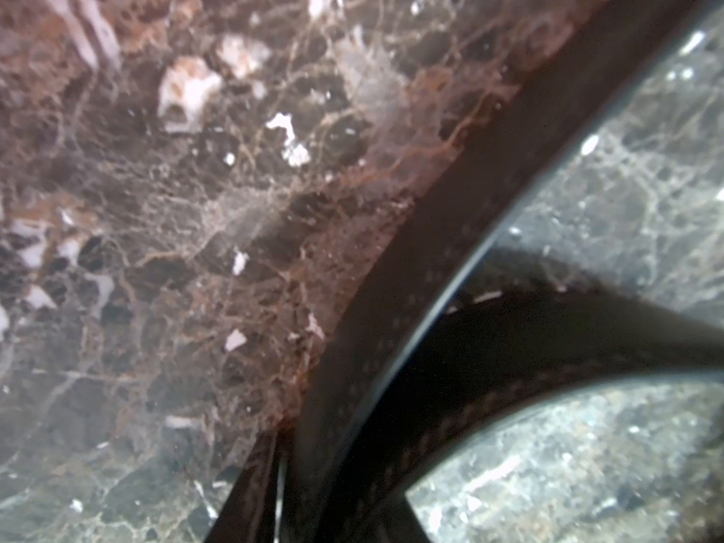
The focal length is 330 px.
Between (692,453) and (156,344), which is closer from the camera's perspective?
(156,344)

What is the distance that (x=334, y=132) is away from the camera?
0.076 metres

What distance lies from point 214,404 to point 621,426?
0.115m

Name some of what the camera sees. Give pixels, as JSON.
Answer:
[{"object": "belt", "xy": [437, 237]}]

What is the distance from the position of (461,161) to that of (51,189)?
0.097 m

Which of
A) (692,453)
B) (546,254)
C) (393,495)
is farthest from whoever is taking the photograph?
(692,453)

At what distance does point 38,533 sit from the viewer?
0.090m

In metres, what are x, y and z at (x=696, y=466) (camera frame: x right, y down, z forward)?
(0.097, 0.053, 0.116)

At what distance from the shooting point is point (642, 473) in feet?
0.374

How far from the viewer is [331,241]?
0.083m

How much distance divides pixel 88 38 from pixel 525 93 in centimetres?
9.7

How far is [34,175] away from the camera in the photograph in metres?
0.068

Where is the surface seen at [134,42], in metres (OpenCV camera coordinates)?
(-0.050, -0.047, 0.065)

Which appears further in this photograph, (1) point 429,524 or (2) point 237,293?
(1) point 429,524

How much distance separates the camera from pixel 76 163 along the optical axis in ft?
0.225

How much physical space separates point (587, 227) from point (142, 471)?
0.443 ft

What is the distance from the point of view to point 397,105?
0.077 m

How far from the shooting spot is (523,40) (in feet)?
0.257
